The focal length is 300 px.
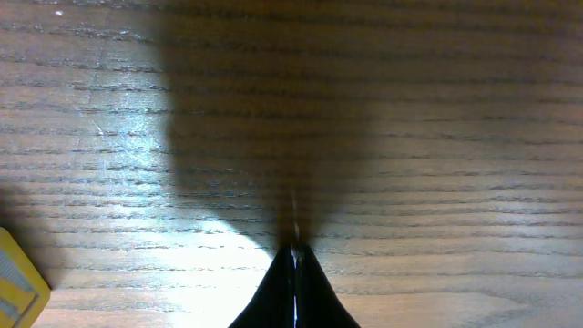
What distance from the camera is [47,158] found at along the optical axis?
0.071 metres

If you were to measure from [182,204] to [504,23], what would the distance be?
91 millimetres

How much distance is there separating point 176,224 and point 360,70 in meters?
0.065

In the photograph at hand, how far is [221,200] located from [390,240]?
55 mm

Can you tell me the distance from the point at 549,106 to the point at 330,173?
61 millimetres

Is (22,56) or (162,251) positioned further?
(162,251)

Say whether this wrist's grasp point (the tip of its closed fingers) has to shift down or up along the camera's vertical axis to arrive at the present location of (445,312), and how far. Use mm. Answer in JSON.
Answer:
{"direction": "down", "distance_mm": 26}

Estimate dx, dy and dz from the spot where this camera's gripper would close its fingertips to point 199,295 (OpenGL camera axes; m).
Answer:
(-0.030, -0.010, -0.005)

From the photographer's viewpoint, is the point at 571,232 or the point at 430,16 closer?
the point at 430,16

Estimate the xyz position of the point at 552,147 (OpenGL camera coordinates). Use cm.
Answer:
(7.6, 0.5, -8.4)

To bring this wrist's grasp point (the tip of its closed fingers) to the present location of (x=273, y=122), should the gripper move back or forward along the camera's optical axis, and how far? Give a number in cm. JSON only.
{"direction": "back", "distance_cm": 2.2}

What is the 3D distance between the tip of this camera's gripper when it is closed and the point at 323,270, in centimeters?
1.3

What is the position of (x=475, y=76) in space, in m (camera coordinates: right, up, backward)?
(0.046, 0.021, -0.072)

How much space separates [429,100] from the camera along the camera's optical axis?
74mm

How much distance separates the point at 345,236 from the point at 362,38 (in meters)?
0.058

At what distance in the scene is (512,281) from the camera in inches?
4.46

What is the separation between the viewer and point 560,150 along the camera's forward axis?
0.085 meters

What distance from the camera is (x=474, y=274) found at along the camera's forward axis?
0.357ft

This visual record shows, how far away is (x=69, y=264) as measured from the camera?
0.088 meters

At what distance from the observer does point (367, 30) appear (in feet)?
0.213

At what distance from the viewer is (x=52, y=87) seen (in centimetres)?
6.4

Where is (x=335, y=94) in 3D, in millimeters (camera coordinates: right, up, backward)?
(11, 16, -71)

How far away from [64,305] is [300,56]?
0.109 meters

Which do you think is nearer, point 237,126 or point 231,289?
point 237,126

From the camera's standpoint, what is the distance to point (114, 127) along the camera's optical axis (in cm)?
6.9
